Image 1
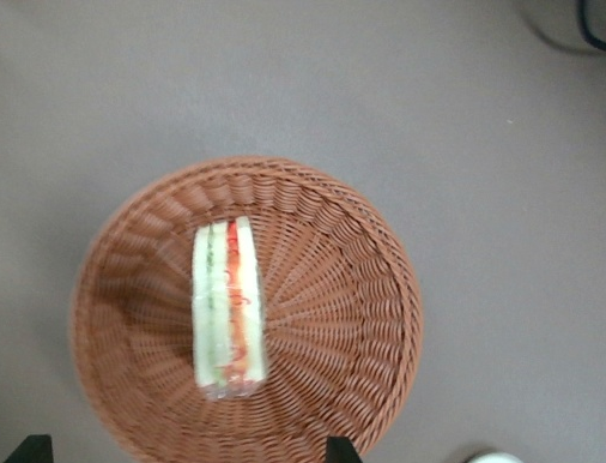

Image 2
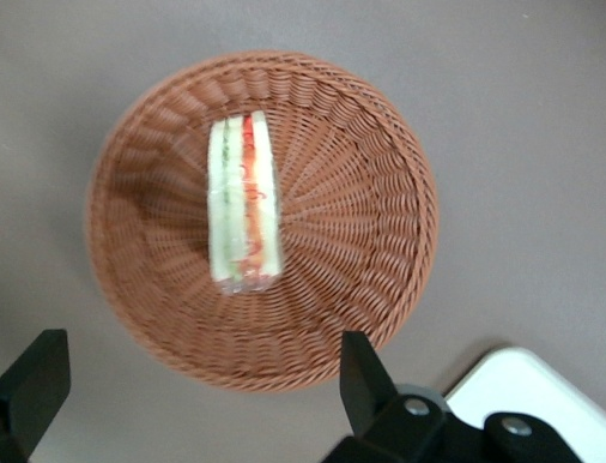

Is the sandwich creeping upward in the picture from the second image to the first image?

No.

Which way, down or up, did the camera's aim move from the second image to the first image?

Up.

